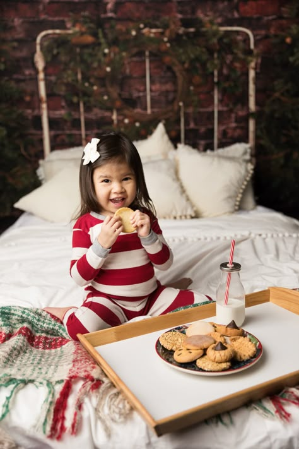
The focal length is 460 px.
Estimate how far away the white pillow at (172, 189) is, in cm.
262.7
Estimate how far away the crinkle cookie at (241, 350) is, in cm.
102.3
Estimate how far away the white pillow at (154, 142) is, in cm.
302.9
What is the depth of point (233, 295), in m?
1.21
